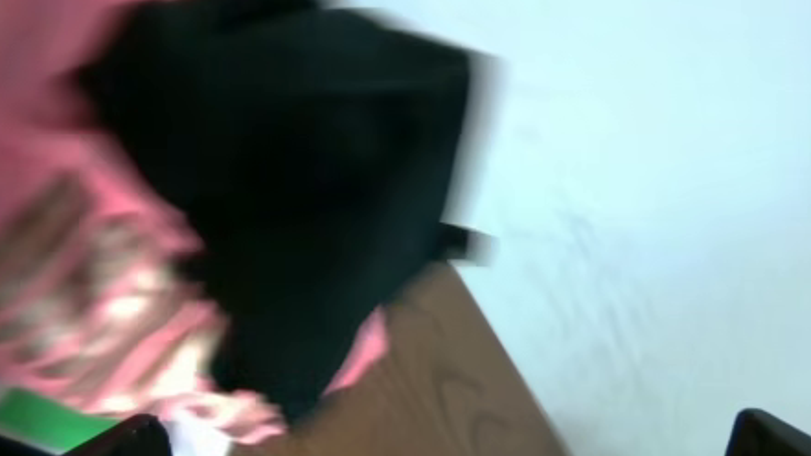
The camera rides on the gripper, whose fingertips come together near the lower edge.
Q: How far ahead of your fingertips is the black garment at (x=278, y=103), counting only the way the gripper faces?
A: 127 mm
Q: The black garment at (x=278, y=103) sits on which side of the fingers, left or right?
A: left
